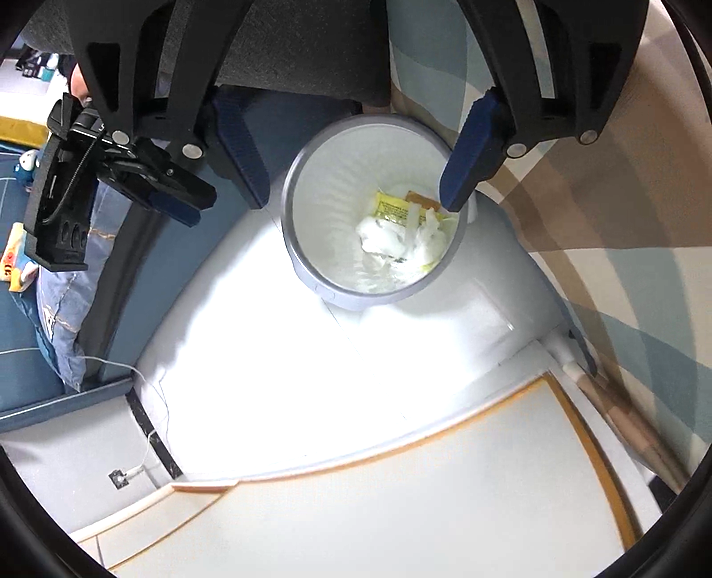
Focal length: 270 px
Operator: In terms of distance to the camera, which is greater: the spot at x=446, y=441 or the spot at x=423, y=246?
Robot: spot at x=423, y=246
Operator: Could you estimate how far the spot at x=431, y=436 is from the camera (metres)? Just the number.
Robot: 0.369
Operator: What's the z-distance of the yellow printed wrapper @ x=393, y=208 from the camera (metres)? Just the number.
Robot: 0.473
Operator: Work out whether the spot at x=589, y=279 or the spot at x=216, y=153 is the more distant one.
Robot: spot at x=589, y=279
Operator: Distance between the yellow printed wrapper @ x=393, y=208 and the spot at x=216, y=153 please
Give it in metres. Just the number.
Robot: 0.421
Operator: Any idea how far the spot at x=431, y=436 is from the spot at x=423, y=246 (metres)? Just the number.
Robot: 0.317
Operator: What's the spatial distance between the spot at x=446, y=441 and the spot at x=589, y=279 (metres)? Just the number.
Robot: 0.305
